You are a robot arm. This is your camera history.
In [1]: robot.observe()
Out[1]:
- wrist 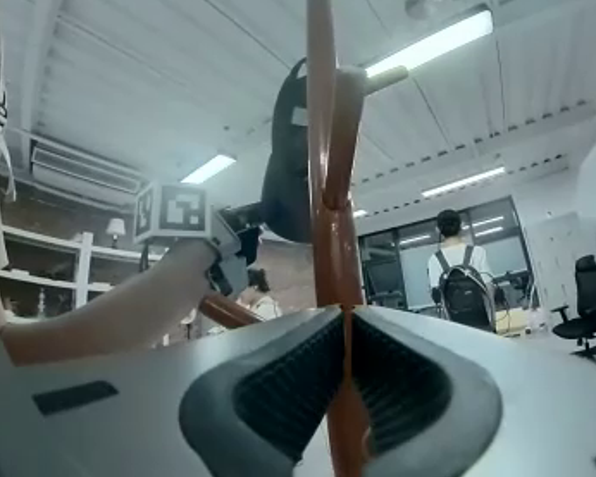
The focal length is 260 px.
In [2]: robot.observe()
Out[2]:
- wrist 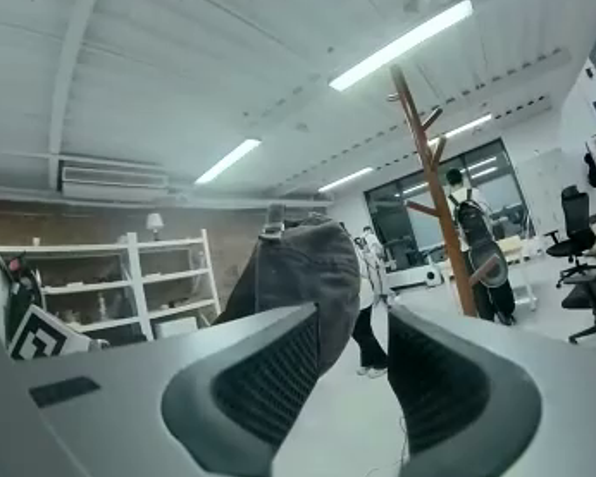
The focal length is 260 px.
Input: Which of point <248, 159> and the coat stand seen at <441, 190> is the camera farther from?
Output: Point <248, 159>
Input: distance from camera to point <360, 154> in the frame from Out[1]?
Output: 2.97 metres
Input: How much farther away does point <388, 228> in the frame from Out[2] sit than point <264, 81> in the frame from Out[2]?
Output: 4.09 metres
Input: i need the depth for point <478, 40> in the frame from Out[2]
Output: 1.69 metres
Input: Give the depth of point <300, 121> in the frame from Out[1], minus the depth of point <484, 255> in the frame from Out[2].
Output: -1.72 metres
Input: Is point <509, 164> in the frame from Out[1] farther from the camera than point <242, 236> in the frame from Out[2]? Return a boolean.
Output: False
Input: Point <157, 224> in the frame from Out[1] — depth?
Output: 0.27 metres
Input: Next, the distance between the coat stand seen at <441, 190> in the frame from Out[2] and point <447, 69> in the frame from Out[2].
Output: 2.75 metres
